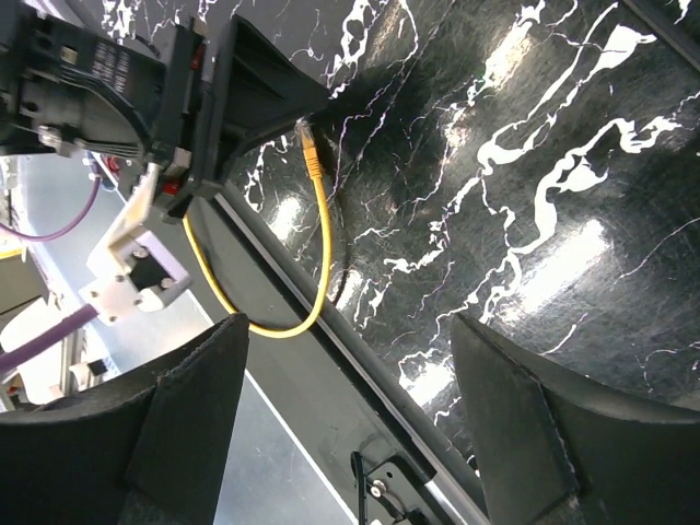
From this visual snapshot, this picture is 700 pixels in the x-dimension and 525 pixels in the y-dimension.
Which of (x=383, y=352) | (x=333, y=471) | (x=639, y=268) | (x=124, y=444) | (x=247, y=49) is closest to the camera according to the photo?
(x=124, y=444)

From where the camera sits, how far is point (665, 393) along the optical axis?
225 millimetres

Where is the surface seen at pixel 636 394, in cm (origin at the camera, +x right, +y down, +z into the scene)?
(15.6, 7.0, 23.5)

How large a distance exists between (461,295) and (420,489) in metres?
0.177

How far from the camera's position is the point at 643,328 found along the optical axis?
0.735 feet

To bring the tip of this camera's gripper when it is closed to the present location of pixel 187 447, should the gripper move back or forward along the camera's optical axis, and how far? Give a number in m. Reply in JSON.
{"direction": "back", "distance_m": 0.055}

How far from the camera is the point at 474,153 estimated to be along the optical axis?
10.13 inches

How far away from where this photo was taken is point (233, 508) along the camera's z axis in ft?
1.936

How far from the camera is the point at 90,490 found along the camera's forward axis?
0.201 ft

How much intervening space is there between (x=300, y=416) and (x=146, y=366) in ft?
1.181

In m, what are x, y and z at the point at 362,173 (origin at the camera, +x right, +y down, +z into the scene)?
(0.006, -0.068, 0.312)

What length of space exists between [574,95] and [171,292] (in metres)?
0.229

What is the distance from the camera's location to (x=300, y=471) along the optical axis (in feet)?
1.506

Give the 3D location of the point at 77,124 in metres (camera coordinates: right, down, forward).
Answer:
(-0.137, -0.071, 0.209)

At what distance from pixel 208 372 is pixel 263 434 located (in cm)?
42.0

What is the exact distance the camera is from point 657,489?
54 mm

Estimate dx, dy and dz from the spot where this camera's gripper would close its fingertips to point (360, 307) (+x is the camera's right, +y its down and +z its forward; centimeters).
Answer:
(0.7, 1.4, 19.9)

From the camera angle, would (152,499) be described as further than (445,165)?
No

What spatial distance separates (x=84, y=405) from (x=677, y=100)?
0.248m

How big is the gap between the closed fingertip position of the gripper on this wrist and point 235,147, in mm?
133

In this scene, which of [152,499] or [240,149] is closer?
[152,499]

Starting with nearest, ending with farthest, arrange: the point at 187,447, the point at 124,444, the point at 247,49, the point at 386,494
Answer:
the point at 124,444, the point at 187,447, the point at 247,49, the point at 386,494

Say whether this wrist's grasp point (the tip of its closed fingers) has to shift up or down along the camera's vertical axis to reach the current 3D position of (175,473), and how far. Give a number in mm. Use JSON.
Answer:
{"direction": "down", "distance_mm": 23}

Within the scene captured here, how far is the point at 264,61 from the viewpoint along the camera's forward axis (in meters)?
0.256

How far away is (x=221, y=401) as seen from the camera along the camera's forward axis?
117mm

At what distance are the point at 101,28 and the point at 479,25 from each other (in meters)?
0.466

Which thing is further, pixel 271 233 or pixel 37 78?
pixel 271 233
